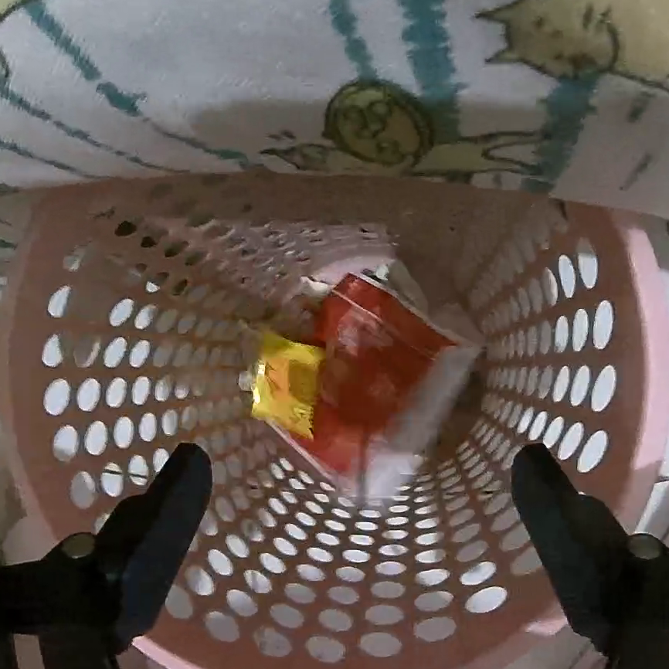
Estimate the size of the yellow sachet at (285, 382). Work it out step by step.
Real span ≈ 5.7 cm
Edges: (279, 425), (292, 341)
Span in the image = √((292 - 279)² + (425 - 341)²) = 85 px
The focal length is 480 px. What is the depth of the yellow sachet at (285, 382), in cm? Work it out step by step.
Distance from the camera = focal length × real span / span in the image = 480 × 5.7 / 85 = 32.2 cm
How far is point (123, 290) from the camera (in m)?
0.22
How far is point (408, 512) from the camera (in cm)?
27.1
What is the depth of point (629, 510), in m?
0.11
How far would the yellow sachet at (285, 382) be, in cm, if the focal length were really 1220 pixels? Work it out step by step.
Distance from the camera = focal length × real span / span in the image = 1220 × 5.7 / 85 = 81.8 cm
